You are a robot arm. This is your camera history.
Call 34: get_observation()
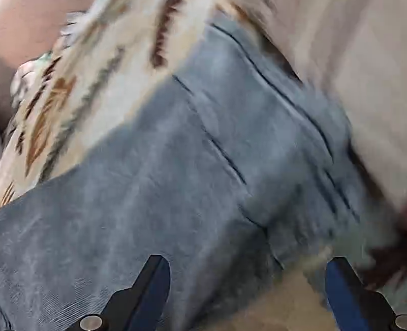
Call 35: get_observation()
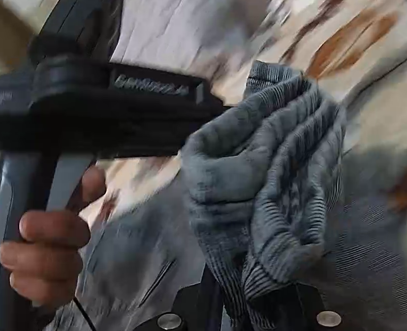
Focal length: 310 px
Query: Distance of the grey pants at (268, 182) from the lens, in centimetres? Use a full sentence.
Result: Seen from the camera, the grey pants at (268, 182) lie at a depth of 9.5 cm.
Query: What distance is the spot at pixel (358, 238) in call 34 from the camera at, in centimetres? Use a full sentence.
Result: Relative to the camera, the spot at pixel (358, 238) in call 34 sits at a depth of 13.4 cm.
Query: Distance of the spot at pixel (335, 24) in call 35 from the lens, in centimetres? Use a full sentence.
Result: The image puts the spot at pixel (335, 24) in call 35 at a depth of 41.7 cm.
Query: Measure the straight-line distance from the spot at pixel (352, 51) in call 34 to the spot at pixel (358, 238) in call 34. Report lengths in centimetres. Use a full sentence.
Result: Measured in 3D, the distance from the spot at pixel (352, 51) in call 34 to the spot at pixel (358, 238) in call 34 is 8.7 cm.
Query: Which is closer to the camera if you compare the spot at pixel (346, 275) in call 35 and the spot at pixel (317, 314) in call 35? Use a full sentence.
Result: In the depth comparison of the spot at pixel (346, 275) in call 35 and the spot at pixel (317, 314) in call 35, the closer one is the spot at pixel (317, 314) in call 35.
